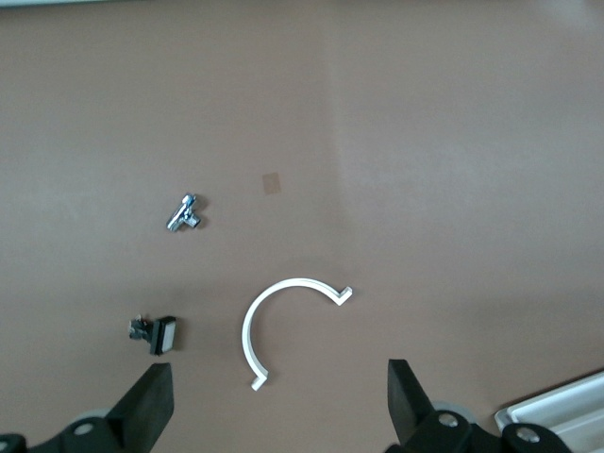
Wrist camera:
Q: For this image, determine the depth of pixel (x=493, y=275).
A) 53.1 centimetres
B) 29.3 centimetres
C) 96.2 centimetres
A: A
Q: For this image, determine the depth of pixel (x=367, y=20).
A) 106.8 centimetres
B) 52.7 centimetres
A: B
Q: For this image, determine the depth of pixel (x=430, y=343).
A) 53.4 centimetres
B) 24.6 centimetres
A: A
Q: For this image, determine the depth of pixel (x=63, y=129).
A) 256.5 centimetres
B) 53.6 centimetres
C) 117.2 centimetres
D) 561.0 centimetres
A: B
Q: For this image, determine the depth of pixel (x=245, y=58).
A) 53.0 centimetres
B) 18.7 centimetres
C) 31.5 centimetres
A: A
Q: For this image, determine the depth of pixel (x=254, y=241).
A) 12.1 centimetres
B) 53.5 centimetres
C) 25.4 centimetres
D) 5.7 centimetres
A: B
